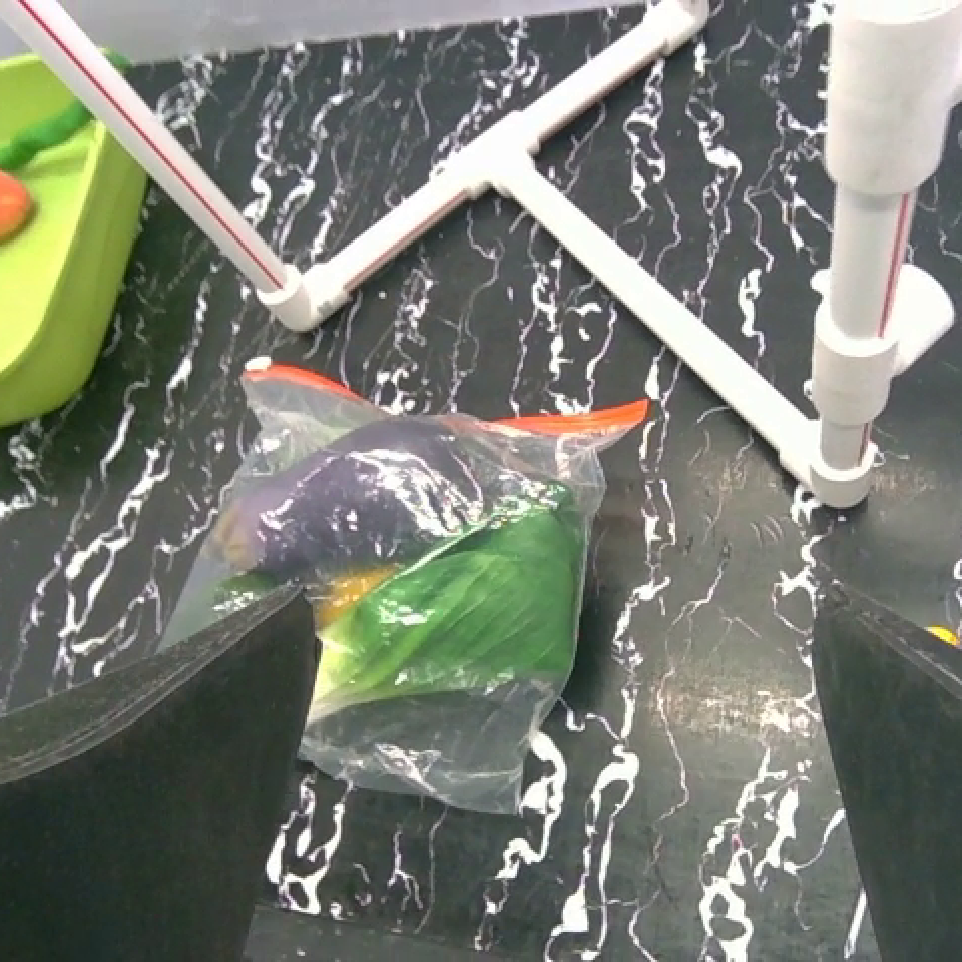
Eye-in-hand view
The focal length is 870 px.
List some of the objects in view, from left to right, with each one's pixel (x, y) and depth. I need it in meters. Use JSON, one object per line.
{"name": "purple eggplant", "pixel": [391, 490], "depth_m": 0.435}
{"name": "green leafy vegetable", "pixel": [498, 602], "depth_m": 0.428}

